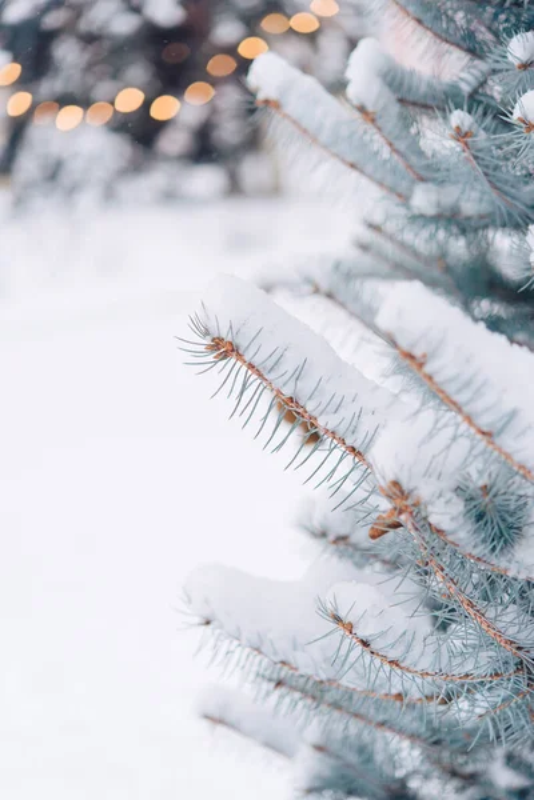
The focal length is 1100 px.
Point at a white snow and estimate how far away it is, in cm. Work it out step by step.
Pixel: (369, 78)
Endpoints: (362, 42), (374, 111)
Apparent size = √((374 − 362)² + (111 − 42)²) = 70 px
Physical size ≈ 5.2 cm
Distance = focal length × physical size ÷ apparent size = 1100 × 5.2 ÷ 70 = 81.7 cm
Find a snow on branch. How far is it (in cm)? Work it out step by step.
Pixel: (291, 380)
Endpoints: (206, 300), (369, 471)
Apparent size = √((369 − 206)² + (471 − 300)²) = 236 px
Physical size ≈ 13.4 cm
Distance = focal length × physical size ÷ apparent size = 1100 × 13.4 ÷ 236 = 62.5 cm
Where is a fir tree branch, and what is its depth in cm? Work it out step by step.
Pixel: (319, 682)
Endpoints: (199, 626), (447, 703)
Apparent size = √((447 − 199)² + (703 − 626)²) = 260 px
Physical size ≈ 18.7 cm
Distance = focal length × physical size ÷ apparent size = 1100 × 18.7 ÷ 260 = 79.1 cm
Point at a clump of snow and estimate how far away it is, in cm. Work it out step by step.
Pixel: (302, 623)
Endpoints: (187, 596), (433, 634)
Apparent size = √((433 − 187)² + (634 − 596)²) = 249 px
Physical size ≈ 18.0 cm
Distance = focal length × physical size ÷ apparent size = 1100 × 18.0 ÷ 249 = 79.5 cm
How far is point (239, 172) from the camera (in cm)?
105.0
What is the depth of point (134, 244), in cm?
107.5
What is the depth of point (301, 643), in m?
0.786
